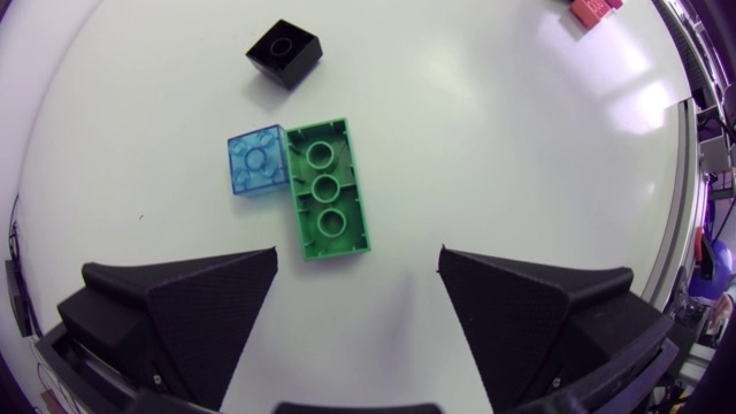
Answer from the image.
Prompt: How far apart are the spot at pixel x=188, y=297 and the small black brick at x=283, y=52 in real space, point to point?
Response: 13.5 centimeters

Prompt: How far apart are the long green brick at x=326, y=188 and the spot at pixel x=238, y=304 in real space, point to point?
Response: 6.7 centimeters

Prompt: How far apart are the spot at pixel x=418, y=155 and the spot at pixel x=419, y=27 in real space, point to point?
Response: 9.0 centimeters

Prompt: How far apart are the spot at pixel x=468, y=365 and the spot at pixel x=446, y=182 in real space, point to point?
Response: 11.8 centimeters

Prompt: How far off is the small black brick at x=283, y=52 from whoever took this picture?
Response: 13.5 centimeters

